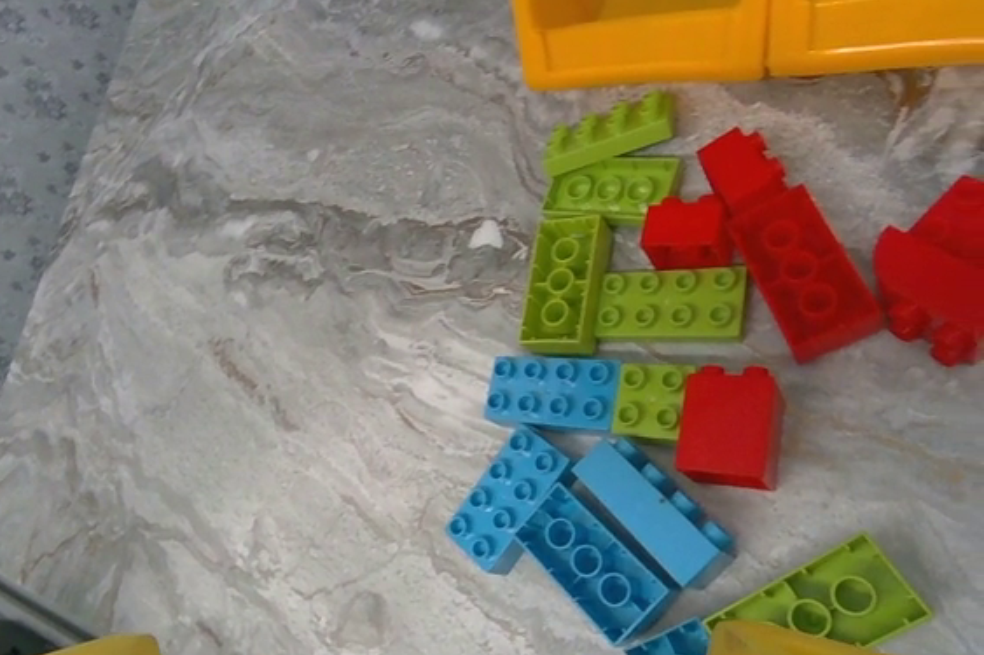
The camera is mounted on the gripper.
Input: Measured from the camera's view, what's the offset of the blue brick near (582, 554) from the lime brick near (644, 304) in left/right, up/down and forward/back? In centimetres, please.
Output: 3 cm left, 11 cm down and 2 cm back
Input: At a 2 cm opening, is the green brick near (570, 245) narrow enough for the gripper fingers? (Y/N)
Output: N
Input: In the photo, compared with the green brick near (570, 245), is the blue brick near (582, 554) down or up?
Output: down
